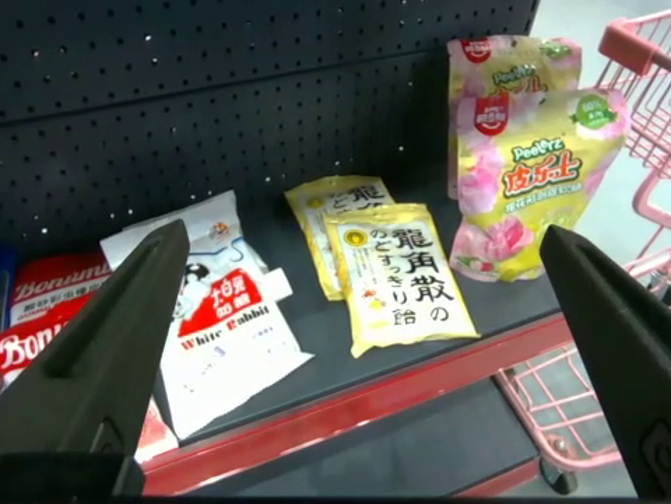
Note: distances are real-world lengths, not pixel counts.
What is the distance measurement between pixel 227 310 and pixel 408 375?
0.616ft

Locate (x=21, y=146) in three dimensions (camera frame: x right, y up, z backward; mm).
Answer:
(-309, 104, -451)

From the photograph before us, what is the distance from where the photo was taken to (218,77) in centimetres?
47.8

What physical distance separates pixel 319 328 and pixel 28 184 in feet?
1.112

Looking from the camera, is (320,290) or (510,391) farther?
(510,391)

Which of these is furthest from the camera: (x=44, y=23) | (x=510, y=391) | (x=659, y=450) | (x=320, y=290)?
(x=510, y=391)

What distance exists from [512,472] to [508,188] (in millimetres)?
549

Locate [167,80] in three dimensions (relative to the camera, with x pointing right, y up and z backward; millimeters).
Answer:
(-168, 171, -460)

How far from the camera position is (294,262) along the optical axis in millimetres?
531

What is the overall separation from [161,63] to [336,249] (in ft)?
0.845

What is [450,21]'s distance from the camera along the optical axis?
0.531m

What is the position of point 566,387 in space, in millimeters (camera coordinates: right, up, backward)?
(477, -278, -936)

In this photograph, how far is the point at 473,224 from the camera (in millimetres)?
479

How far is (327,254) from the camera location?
521mm

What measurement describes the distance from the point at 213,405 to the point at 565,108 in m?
0.427

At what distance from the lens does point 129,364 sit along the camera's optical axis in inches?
3.46

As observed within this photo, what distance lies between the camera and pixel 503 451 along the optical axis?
771mm

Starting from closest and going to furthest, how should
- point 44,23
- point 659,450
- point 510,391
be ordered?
point 659,450
point 44,23
point 510,391

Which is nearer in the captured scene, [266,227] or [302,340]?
[302,340]

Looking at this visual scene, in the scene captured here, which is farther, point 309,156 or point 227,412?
point 309,156

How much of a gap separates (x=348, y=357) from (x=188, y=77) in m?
0.325

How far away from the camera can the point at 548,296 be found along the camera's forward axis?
509 mm

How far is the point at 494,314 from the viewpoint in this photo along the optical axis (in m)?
0.491
